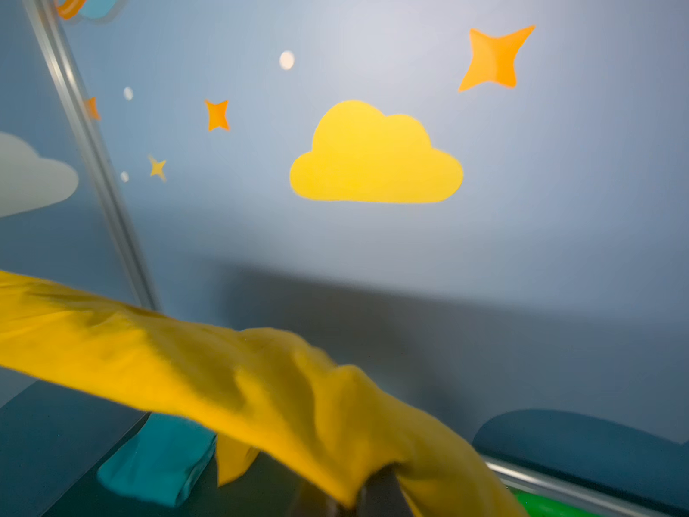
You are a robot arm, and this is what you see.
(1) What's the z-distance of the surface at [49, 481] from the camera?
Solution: approx. 59.1 centimeters
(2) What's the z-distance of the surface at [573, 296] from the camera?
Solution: approx. 34.7 centimeters
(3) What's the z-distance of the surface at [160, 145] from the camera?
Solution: approx. 50.5 centimeters
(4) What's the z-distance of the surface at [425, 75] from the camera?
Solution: approx. 31.0 centimeters
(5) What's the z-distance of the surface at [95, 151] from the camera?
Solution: approx. 57.2 centimeters
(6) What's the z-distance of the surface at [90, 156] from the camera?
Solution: approx. 57.3 centimeters
